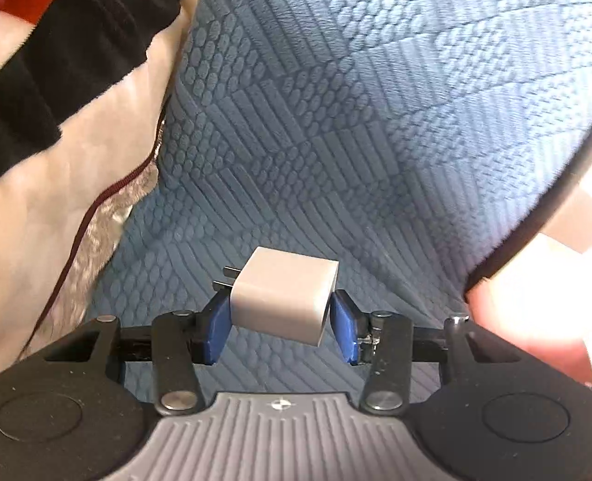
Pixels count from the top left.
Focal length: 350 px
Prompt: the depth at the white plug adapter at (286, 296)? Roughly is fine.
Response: Approx. 0.13 m.

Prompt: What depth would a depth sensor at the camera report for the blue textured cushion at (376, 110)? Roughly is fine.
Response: Approx. 0.26 m.

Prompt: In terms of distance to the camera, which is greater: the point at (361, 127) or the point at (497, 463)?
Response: The point at (361, 127).

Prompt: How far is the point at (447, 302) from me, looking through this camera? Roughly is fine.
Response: Approx. 0.36 m.

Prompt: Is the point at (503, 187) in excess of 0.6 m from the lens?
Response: Nope.

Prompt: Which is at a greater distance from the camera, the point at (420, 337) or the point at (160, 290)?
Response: The point at (160, 290).

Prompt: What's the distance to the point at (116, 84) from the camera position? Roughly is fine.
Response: Approx. 0.17 m.

